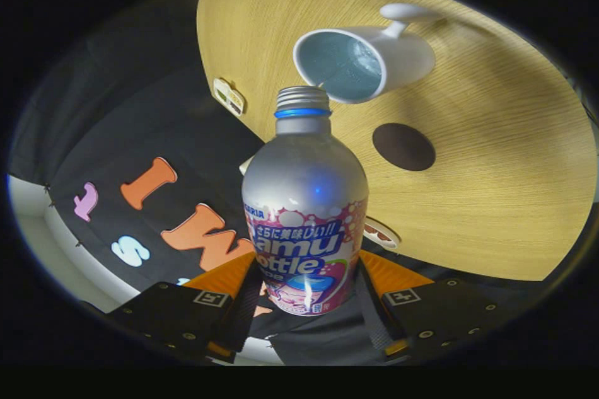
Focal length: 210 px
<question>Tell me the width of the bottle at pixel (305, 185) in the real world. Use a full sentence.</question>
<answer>Side to side, the width of the bottle at pixel (305, 185) is about 5.8 centimeters.</answer>
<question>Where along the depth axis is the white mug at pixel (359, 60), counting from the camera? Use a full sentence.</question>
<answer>The z-distance from the camera to the white mug at pixel (359, 60) is 15.2 centimeters.</answer>
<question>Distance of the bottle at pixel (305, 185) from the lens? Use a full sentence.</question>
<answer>Measured from the camera, the bottle at pixel (305, 185) is 8.2 centimeters away.</answer>
